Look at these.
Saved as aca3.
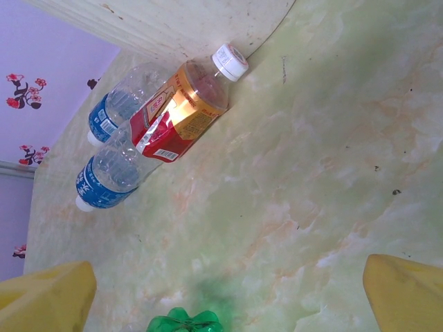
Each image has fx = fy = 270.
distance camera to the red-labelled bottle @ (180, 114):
23.9 centimetres
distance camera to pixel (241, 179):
23.9 centimetres
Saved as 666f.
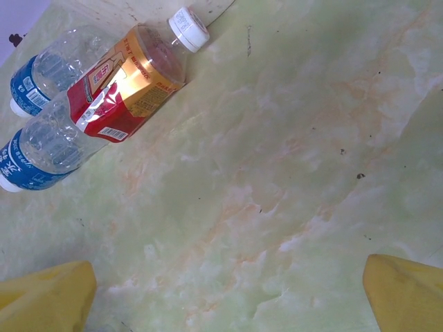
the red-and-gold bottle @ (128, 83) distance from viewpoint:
20.7 centimetres
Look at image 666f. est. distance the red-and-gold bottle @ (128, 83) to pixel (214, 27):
9.2 centimetres
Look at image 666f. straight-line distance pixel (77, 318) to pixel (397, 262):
10.1 centimetres
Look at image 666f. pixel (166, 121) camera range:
24.8 centimetres
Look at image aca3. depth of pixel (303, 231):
19.0 centimetres
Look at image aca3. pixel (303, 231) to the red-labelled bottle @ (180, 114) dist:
14.1 centimetres
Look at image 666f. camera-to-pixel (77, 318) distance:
8.5 centimetres
